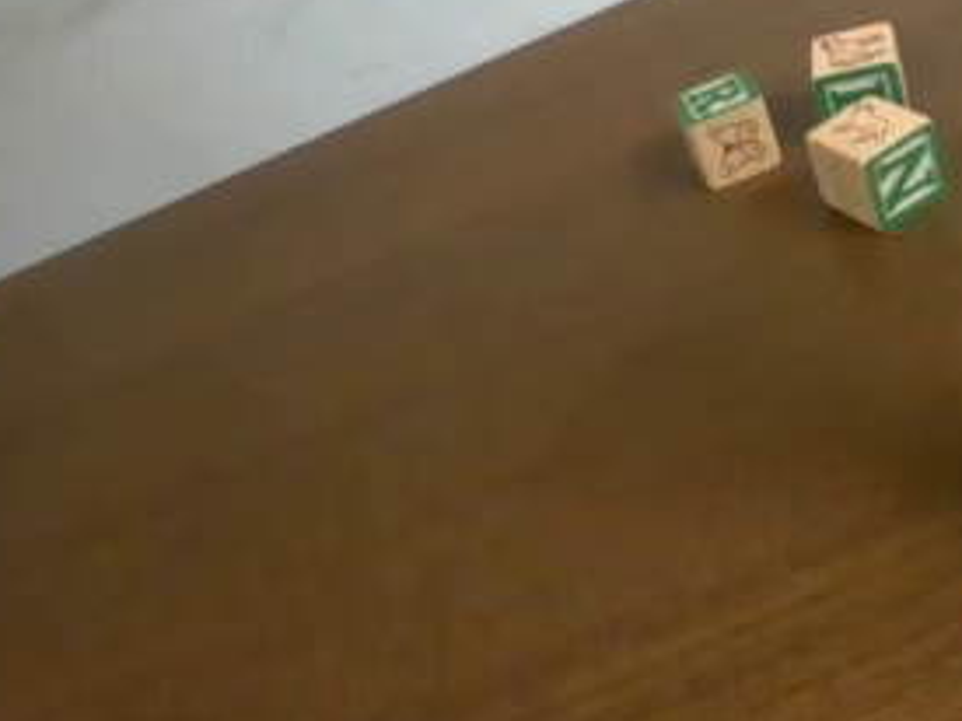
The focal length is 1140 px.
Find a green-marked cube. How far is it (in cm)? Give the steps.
Location: (855, 54)
Endpoints: (814, 77), (900, 61)
Size in pixels = sqrt((900 - 814)^2 + (77 - 61)^2) = 87 px
Actual size: about 3.0 cm
Distance from the camera = focal length * actual size / size in pixels = 1140 * 3.0 / 87 = 39.3 cm
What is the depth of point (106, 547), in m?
0.415
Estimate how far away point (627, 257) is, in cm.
42.9
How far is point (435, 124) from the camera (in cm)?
59.3
